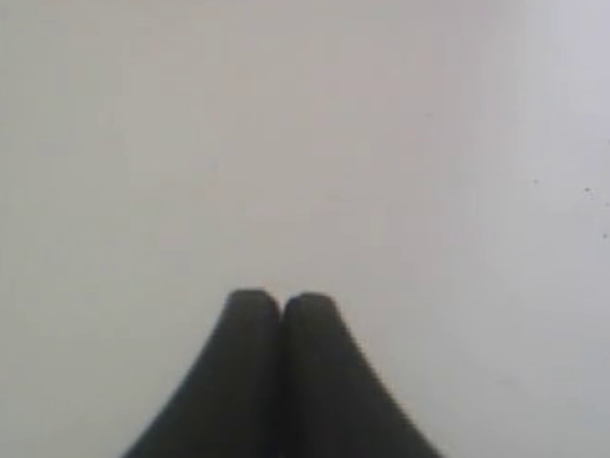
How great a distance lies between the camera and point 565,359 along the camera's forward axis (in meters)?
0.327

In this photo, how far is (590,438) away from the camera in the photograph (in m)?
0.304

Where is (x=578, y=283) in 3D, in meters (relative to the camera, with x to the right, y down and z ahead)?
(0.101, 0.020, 0.354)

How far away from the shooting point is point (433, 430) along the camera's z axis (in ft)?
0.996

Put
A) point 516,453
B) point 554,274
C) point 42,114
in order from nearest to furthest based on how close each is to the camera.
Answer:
point 516,453 → point 554,274 → point 42,114

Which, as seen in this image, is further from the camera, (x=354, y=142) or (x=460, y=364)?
(x=354, y=142)

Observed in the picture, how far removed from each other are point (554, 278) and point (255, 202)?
0.395 feet

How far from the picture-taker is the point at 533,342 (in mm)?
332

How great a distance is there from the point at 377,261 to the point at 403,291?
0.018m

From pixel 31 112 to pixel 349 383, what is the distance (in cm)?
36.4

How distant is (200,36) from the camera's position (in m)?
0.481

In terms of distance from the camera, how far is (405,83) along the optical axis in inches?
17.80

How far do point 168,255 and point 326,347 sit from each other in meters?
0.262

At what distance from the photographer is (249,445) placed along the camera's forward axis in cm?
8.4

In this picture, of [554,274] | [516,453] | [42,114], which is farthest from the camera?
[42,114]

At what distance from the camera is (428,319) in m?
0.339

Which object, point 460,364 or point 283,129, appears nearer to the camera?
point 460,364

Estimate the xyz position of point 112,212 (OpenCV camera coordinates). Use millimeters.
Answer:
(-78, -7, 377)

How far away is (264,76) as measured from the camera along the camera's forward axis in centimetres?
45.5

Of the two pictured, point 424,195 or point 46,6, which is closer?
point 424,195

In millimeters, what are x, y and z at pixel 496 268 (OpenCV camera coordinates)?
(72, 14, 359)

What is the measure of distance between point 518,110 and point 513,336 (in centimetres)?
14.2

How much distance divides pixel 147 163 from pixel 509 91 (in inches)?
7.05
